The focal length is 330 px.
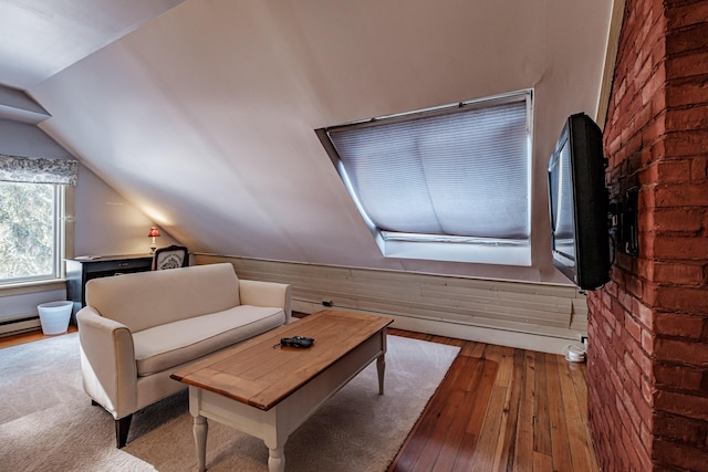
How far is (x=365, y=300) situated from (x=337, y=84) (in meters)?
2.59

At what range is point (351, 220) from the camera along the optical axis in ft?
10.3

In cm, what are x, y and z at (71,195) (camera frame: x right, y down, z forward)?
(-354, -51, 417)

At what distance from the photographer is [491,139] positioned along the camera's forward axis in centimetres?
217

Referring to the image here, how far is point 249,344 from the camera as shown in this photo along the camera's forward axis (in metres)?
1.93

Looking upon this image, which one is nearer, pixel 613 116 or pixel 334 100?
pixel 613 116

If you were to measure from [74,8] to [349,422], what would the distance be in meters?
2.84

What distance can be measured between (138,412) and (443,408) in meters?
1.95

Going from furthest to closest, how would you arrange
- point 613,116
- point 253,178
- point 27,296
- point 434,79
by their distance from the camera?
1. point 27,296
2. point 253,178
3. point 434,79
4. point 613,116

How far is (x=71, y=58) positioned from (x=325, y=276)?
3.06m

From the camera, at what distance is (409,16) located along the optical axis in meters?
1.57

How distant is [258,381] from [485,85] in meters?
1.87

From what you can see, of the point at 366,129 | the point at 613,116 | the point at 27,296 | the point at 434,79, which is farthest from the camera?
the point at 27,296

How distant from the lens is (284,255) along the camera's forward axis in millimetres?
4387

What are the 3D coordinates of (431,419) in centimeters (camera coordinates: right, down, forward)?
(48, 114, 206)

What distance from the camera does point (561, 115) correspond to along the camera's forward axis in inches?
71.4

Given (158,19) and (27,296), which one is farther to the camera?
(27,296)

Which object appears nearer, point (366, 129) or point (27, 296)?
point (366, 129)

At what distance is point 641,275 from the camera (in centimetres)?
100

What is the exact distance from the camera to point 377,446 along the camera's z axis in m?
1.79

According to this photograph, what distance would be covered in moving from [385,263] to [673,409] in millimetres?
2777

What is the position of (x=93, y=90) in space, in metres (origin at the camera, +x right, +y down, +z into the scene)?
(-2.23, -1.25, 2.85)

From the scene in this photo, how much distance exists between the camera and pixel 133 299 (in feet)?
7.82
